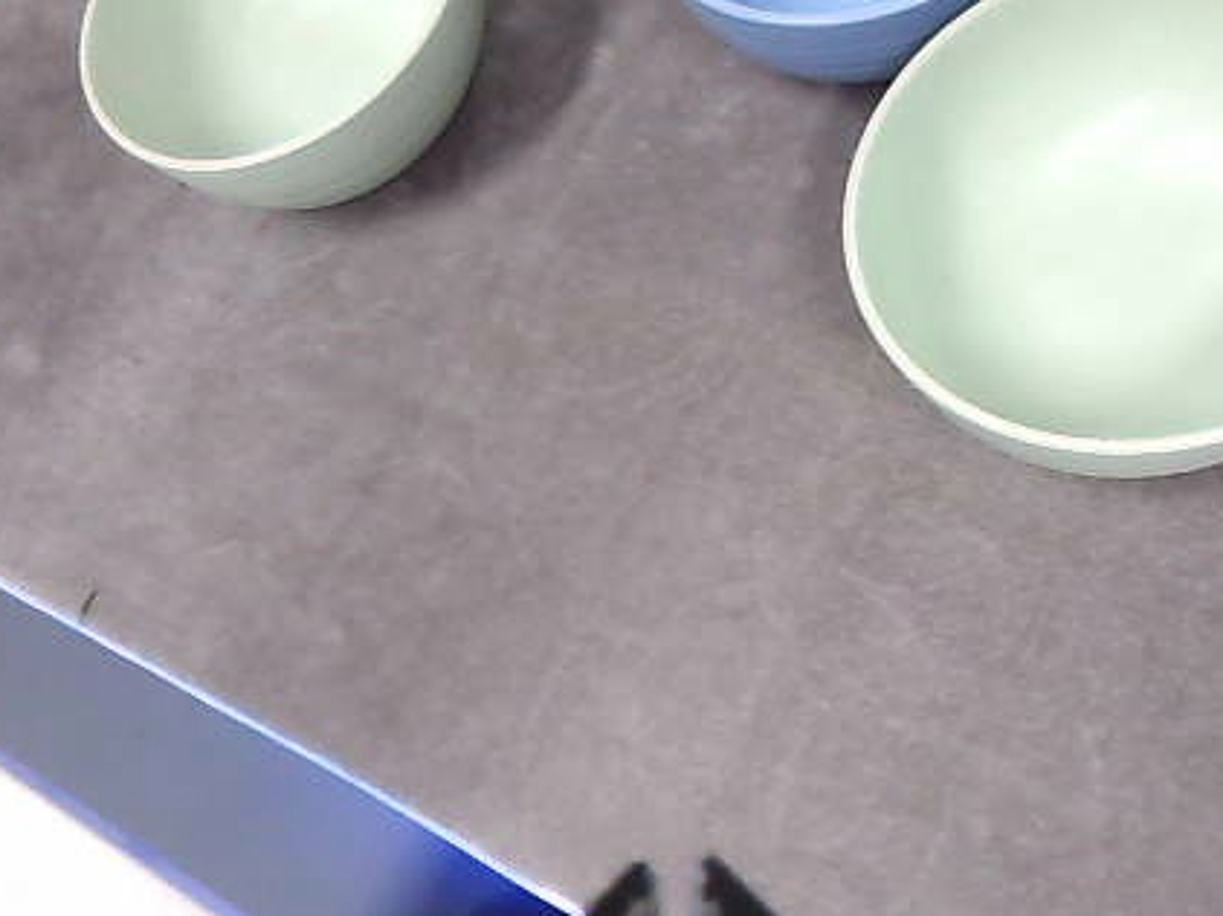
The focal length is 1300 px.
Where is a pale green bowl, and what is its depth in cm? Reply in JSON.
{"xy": [276, 65], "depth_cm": 45.9}
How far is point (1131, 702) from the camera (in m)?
0.320
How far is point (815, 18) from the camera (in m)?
0.343
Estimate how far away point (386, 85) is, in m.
0.377
